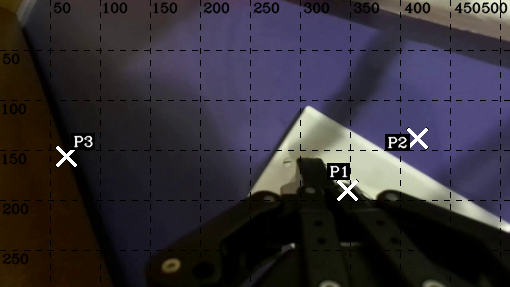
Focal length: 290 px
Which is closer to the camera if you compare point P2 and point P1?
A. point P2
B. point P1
B.
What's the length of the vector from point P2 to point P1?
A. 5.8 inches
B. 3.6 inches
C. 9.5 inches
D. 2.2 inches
D.
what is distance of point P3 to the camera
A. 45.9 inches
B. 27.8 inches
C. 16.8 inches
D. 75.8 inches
C.
